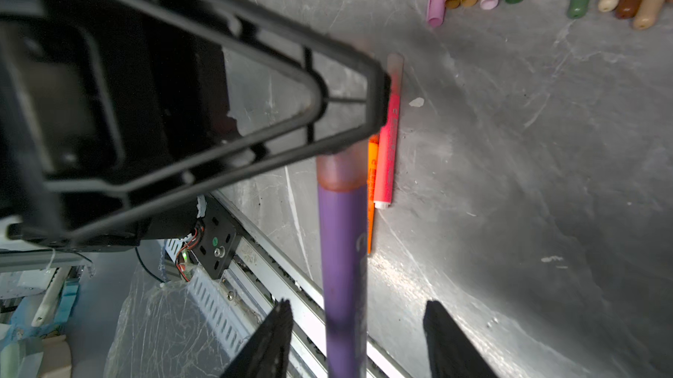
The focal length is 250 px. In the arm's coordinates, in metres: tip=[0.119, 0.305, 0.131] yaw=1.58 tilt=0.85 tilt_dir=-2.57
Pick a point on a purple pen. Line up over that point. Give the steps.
Purple pen: at (341, 264)
Going straight down, the gripper lands at: (352, 313)
Offset right in the picture ≈ 0.008 m (measured in the arm's xy plane; from this camera angle, the point appears left of the landing spot)
Offset up in the picture ≈ 0.019 m
Picture right, in the arm's axes = (cos(yaw), sin(yaw)) = (cos(1.58), sin(1.58)) = (-0.009, 1.000)
Picture up, in the arm's axes = (-sin(yaw), cos(yaw)) = (-1.000, -0.009)
Move = offset right × picture right + offset up × picture up = 0.008 × (-0.009, 1.000) + 0.019 × (-1.000, -0.009) = (-0.019, 0.008) m
Goal = tip + move = (0.119, 0.305) + (-0.019, 0.008) = (0.100, 0.313) m
Length of the move = √((-0.019)² + 0.008²) = 0.021 m
Lined up before the move (within 0.02 m)? 0.021 ≥ 0.02, so no
